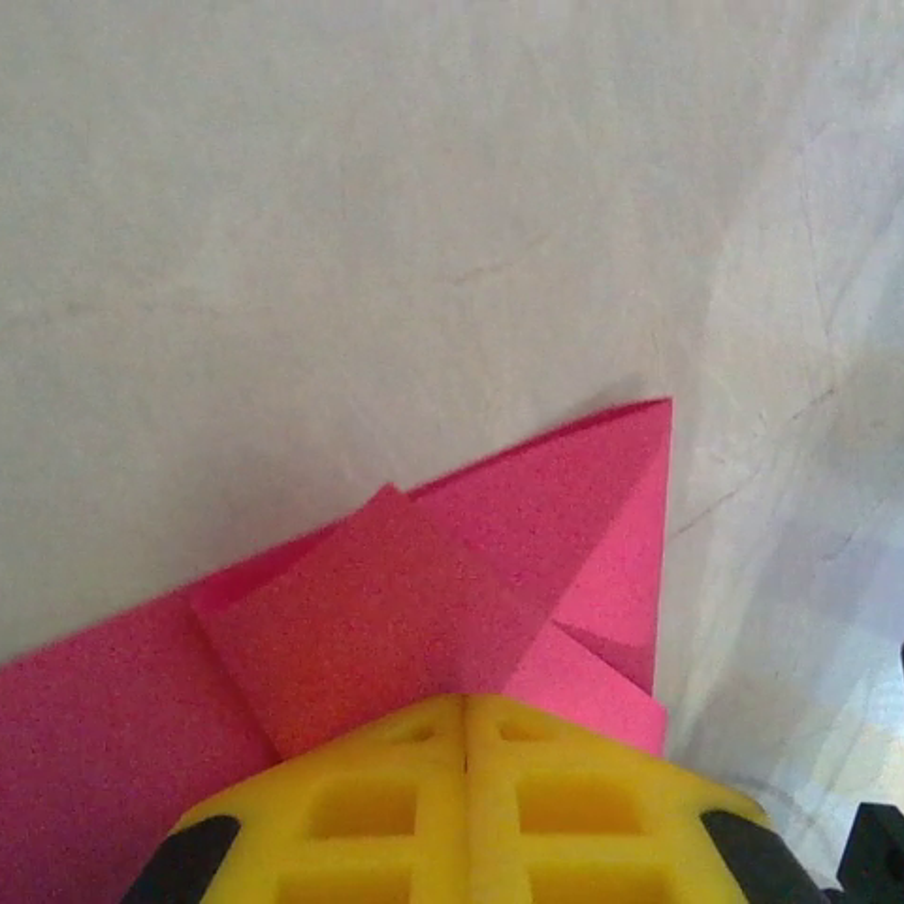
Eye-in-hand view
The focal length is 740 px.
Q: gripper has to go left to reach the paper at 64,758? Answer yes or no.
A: yes
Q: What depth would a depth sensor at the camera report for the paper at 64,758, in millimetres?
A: 60 mm
